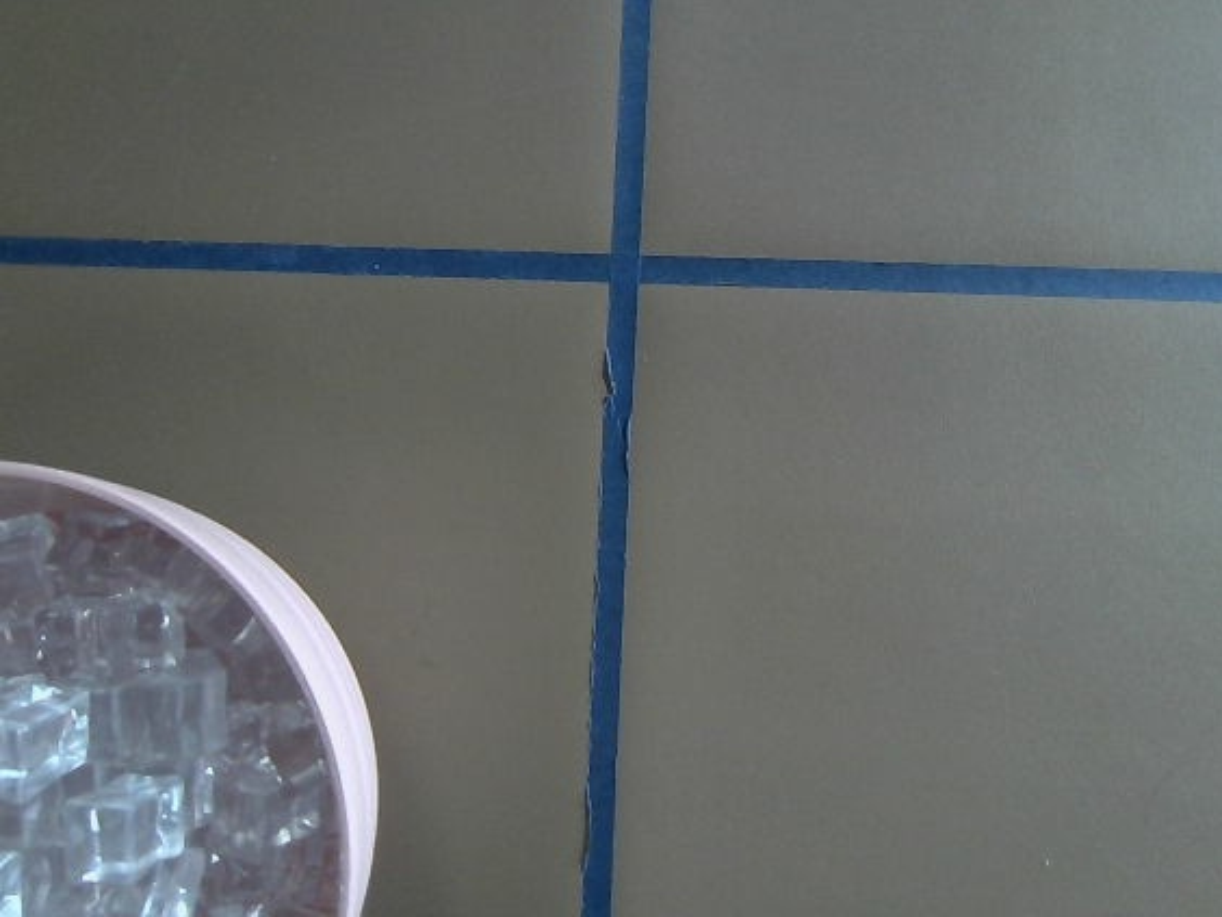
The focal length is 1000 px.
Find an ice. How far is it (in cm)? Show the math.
Position in the image: (40, 712)
Edges: (44, 681), (44, 788)
Apparent span = 788 - 681 = 107 px
Physical span ≈ 3.1 cm
Distance from the camera = focal length · physical span / apparent span = 1000 · 3.1 / 107 = 29.0 cm
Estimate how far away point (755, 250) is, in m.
0.351
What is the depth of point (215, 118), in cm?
35.9
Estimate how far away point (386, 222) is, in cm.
35.6
